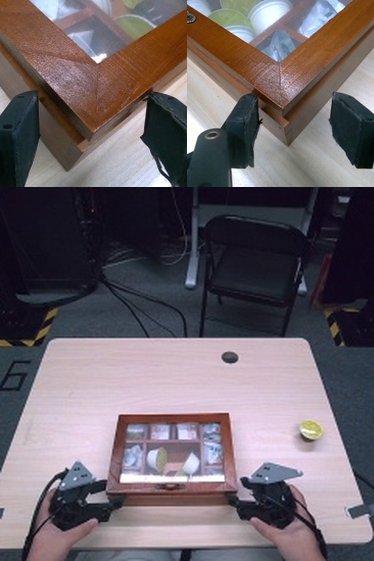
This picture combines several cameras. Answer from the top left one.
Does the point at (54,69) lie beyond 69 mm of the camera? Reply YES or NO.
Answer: YES
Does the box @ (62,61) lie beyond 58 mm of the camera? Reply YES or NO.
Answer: YES
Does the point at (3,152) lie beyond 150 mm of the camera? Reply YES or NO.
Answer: NO
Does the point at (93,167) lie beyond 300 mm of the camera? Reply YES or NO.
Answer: NO
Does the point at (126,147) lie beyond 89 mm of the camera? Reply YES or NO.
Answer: YES
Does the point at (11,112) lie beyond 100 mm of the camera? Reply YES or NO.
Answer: NO
